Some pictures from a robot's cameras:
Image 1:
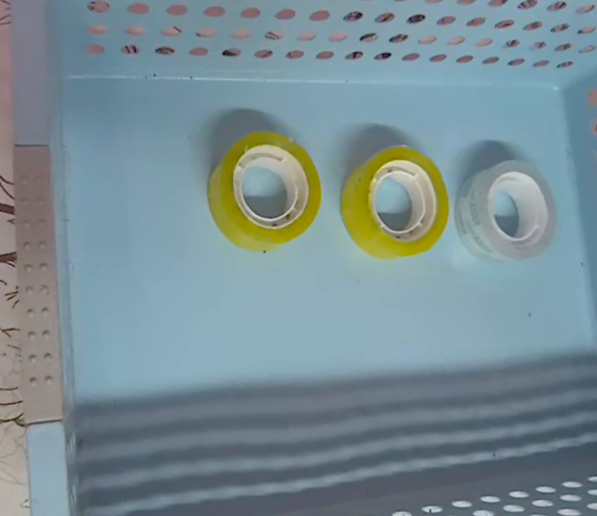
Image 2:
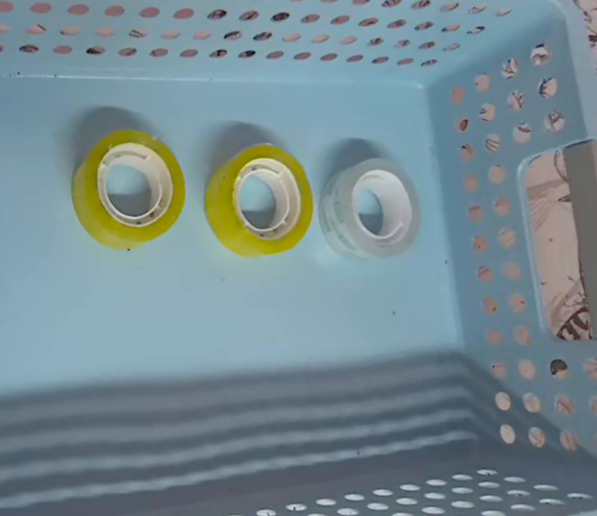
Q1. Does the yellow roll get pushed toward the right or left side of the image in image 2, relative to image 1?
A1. left

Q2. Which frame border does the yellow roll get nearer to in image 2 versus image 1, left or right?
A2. left

